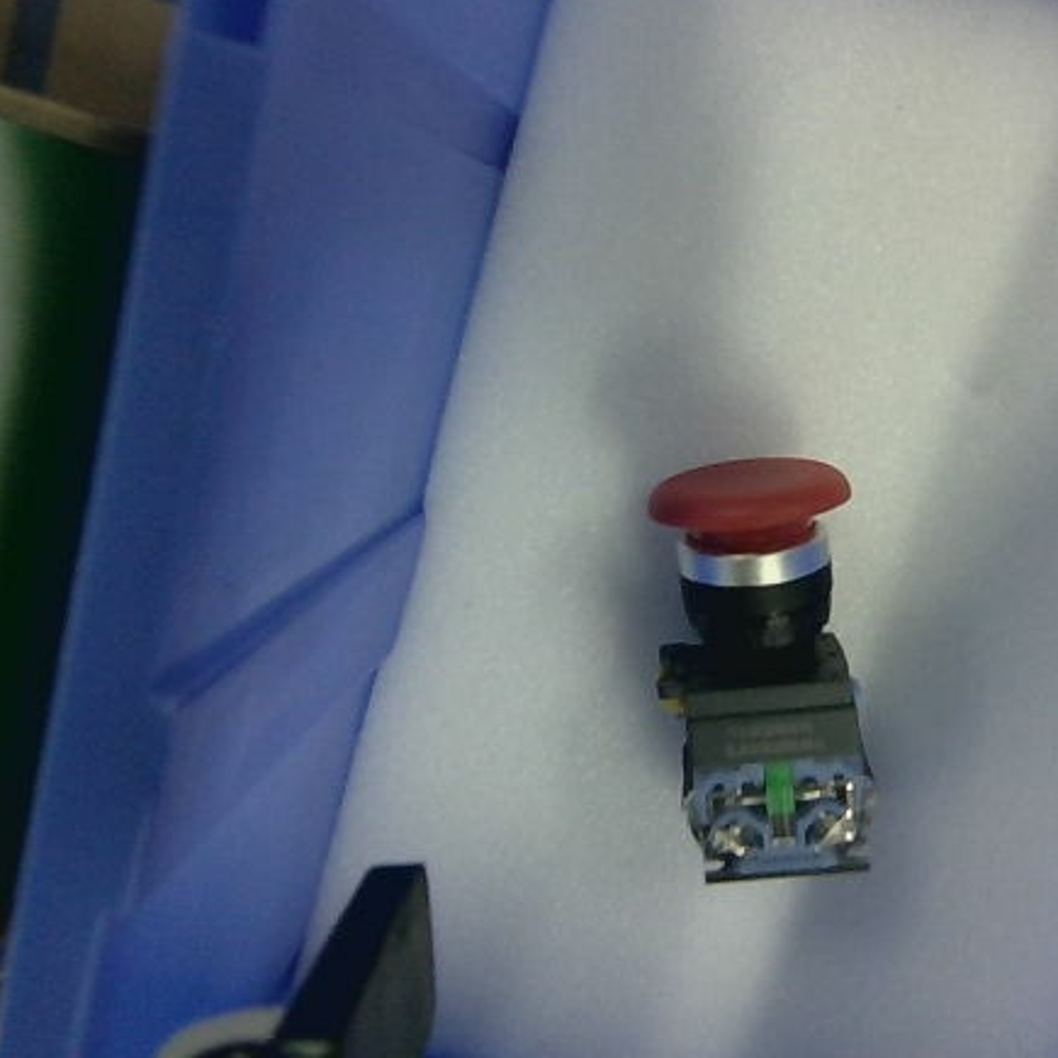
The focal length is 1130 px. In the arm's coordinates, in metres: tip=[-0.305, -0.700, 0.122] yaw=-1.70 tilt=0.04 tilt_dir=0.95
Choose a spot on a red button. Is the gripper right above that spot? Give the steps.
Red button: at (752, 504)
Going straight down, the gripper lands at: (756, 758)
Gap right in the image ≈ 0.001 m
Gap up in the image ≈ 0.049 m
Image right, in the arm's axes = (cos(yaw), sin(yaw)) = (cos(-1.70), sin(-1.70)) = (-0.129, -0.992)
Image up, in the arm's axes = (-sin(yaw), cos(yaw)) = (0.992, -0.129)
Move = gap right * image right + gap up * image up = 0.001 * (-0.129, -0.992) + 0.049 * (0.992, -0.129) = (0.048, -0.007) m
Goal = tip + move = (-0.305, -0.700) + (0.048, -0.007) = (-0.257, -0.707) m
Length of the move = sqrt(0.048^2 + (-0.007)^2) = 0.049 m
Lined up (within 0.02 m)? 0.049 >= 0.02, so no
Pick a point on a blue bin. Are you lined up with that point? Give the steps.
Blue bin: at (356, 35)
Going straight down, the gripper lands at: (756, 758)
Gap right in the image ≈ -0.048 m
Gap up in the image ≈ 0.115 m
Image right, in the arm's axes = (cos(yaw), sin(yaw)) = (cos(-1.70), sin(-1.70)) = (-0.129, -0.992)
Image up, in the arm's axes = (-sin(yaw), cos(yaw)) = (0.992, -0.129)
Move = gap right * image right + gap up * image up = -0.048 * (-0.129, -0.992) + 0.115 * (0.992, -0.129) = (0.120, 0.033) m
Goal = tip + move = (-0.305, -0.700) + (0.120, 0.033) = (-0.185, -0.667) m
Length of the move = sqrt(0.120^2 + 0.033^2) = 0.124 m
Lined up (within 0.02 m)? 0.124 >= 0.02, so no
